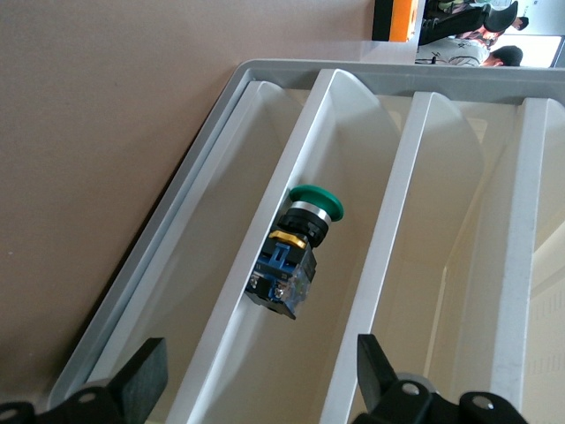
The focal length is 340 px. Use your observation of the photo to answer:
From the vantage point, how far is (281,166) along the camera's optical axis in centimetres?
22.0

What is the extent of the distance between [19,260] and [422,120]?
242mm

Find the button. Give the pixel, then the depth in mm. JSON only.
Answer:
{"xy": [295, 256], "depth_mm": 194}

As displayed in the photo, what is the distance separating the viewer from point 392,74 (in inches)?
9.47

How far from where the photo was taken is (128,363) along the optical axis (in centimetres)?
12.6

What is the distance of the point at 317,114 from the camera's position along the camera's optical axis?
23.5cm

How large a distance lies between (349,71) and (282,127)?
0.256ft

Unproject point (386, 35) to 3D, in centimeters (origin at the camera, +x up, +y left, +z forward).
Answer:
(33.2, -18.6, 62.7)

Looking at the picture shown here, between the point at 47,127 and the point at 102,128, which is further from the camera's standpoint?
the point at 102,128

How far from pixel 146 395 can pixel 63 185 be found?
114 mm

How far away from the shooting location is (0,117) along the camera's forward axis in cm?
14.5

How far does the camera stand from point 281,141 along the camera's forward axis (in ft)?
1.021

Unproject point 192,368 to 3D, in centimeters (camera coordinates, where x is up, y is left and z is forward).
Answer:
(-7.6, 4.6, 16.9)

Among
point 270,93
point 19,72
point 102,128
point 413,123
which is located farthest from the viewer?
point 270,93

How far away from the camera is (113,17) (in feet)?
0.588

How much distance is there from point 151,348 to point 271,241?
8.7cm

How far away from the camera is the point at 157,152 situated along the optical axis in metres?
0.229

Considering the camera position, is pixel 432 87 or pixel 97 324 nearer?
pixel 97 324
